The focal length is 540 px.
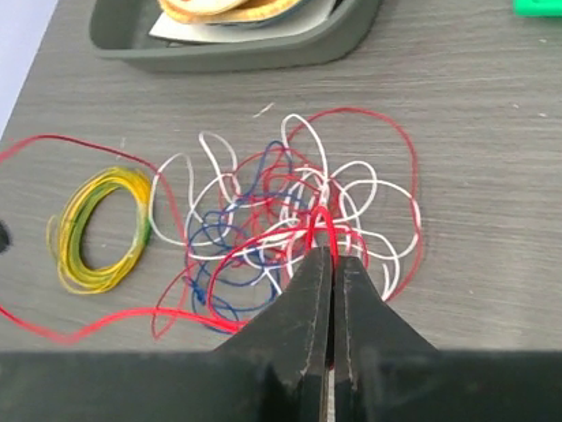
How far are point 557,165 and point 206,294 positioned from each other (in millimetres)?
307

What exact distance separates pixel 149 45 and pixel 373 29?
281mm

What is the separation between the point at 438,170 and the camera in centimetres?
40.1

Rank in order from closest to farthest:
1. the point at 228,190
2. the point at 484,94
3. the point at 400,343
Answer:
the point at 400,343, the point at 484,94, the point at 228,190

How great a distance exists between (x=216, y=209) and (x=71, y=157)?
0.241 meters

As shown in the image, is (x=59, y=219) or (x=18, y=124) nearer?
(x=59, y=219)

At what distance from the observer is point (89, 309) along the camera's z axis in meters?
0.556

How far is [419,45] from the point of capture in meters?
0.446

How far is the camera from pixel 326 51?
1.517 ft

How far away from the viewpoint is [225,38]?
0.526 m

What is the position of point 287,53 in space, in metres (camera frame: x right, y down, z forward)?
(0.006, -0.139, 0.475)

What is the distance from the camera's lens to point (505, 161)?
0.375 meters

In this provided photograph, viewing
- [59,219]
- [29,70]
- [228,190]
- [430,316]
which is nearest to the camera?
[430,316]

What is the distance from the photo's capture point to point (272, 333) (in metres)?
0.089

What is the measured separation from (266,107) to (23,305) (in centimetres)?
34.6

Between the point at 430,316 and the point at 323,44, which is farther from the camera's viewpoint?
the point at 323,44

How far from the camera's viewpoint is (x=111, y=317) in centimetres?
53.6

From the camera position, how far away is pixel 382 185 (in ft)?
1.391

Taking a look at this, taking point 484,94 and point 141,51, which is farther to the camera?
point 141,51

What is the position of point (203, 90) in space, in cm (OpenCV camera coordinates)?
(-8.0, -12.6, 57.1)

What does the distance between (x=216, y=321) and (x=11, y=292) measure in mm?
294

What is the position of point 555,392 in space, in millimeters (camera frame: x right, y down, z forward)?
(17, 11, 31)

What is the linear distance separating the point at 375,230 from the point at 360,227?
0.013 meters
